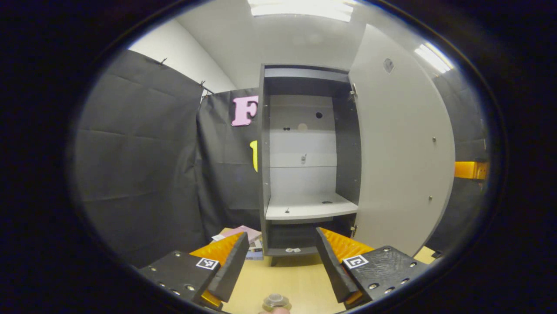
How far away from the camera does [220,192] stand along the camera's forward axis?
3.482 ft

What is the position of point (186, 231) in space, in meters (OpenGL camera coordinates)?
(-0.755, -0.679, -0.816)

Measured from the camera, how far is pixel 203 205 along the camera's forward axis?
1057 mm

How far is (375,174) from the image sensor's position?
13.03 inches

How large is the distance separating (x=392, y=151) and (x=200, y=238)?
4.760ft

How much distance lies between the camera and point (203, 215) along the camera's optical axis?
1.06m

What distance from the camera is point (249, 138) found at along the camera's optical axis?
1.14 meters

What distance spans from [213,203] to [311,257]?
35.97 inches

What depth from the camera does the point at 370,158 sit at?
1.186ft

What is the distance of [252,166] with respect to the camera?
1.10 m

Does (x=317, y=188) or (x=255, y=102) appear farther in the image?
(x=255, y=102)

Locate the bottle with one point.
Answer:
(276, 302)

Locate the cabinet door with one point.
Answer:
(404, 161)

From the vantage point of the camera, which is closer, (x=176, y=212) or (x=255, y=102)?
(x=176, y=212)

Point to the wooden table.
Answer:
(300, 283)

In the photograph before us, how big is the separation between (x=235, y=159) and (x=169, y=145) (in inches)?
22.86

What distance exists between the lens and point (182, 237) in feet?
2.47

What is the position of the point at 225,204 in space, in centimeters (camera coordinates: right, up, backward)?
(-45.0, -43.6, -106.2)

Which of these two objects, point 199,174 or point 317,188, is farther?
point 199,174

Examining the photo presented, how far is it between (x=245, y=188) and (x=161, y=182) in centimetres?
67.7
